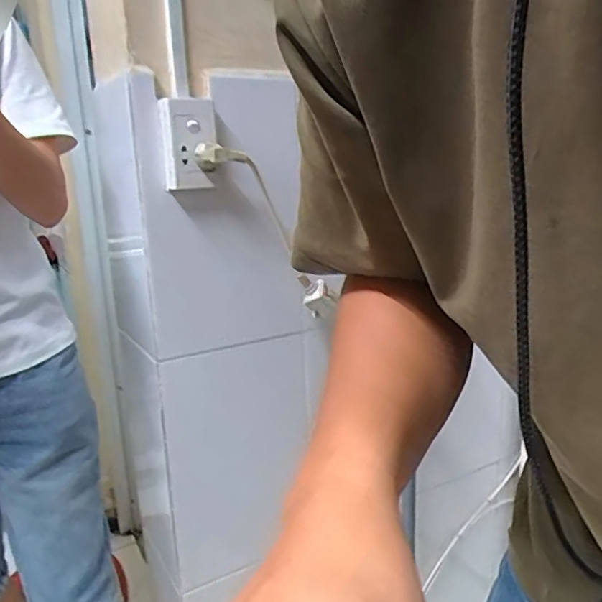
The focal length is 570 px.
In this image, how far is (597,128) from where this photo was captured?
0.209 meters

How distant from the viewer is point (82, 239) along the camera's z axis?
1313 mm

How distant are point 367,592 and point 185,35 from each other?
69.3 centimetres

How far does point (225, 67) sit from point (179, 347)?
39.5 cm

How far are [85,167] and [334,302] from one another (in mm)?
687

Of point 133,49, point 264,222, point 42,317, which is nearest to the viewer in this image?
point 133,49

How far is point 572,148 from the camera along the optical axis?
0.713 feet

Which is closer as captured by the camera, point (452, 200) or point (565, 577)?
point (452, 200)

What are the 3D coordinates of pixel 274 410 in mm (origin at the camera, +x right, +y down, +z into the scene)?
(-46, 190, 997)

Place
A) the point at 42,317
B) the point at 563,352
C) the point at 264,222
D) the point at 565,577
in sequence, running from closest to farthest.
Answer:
the point at 563,352 → the point at 565,577 → the point at 42,317 → the point at 264,222

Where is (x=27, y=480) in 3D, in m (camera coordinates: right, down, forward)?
(-0.387, 0.255, 0.812)

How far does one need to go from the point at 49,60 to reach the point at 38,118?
451 millimetres

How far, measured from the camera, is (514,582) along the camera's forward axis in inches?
18.83

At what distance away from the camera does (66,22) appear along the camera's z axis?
107.6 centimetres

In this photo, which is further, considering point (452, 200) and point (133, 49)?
point (133, 49)

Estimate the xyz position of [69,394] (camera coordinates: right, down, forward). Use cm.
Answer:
(-32.5, 13.1, 80.6)

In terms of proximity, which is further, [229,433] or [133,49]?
[229,433]

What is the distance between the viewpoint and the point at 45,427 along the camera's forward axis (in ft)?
2.621

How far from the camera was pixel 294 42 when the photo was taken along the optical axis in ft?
0.918

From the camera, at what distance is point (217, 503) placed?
94.3 cm

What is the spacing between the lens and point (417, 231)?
0.944 ft

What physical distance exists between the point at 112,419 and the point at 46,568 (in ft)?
2.504

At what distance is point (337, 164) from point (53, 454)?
69.1cm
